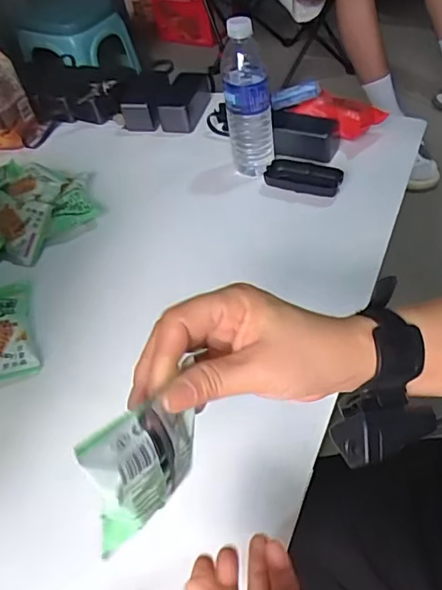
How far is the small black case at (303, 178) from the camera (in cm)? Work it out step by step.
Endpoints: (265, 171), (341, 184)
Real size ≈ 11.4 cm
Size in the image = sqrt((341 - 265)^2 + (184 - 171)^2) = 77 px
Focal length ≈ 510 px
Depth = focal length * real size / size in the image = 510 * 11.4 / 77 = 75.5 cm
